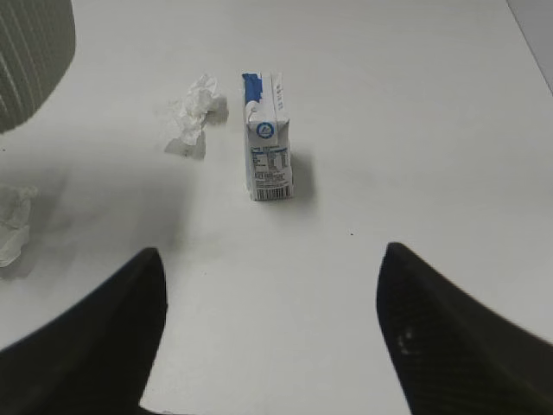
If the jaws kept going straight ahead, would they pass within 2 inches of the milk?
yes
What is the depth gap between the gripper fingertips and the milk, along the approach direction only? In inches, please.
8.1 inches
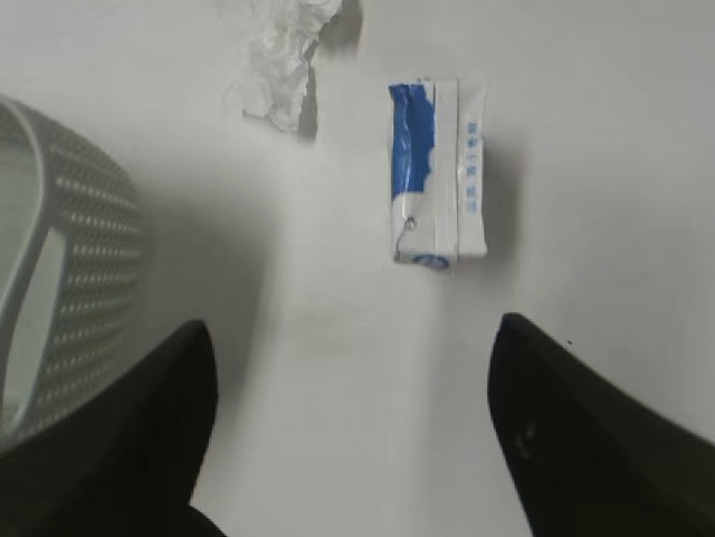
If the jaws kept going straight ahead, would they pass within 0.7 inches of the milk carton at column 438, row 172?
no
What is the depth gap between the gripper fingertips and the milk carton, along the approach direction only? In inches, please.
2.7 inches
